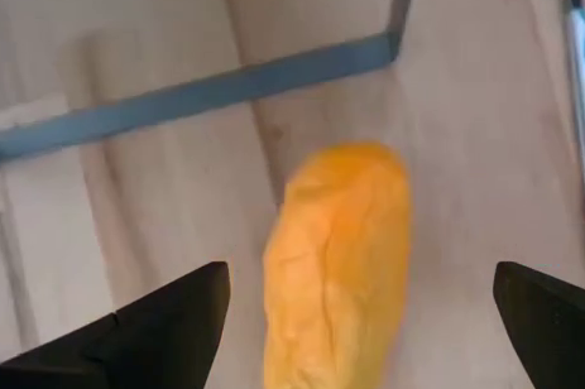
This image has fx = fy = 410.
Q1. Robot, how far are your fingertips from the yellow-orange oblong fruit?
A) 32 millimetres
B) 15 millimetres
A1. A

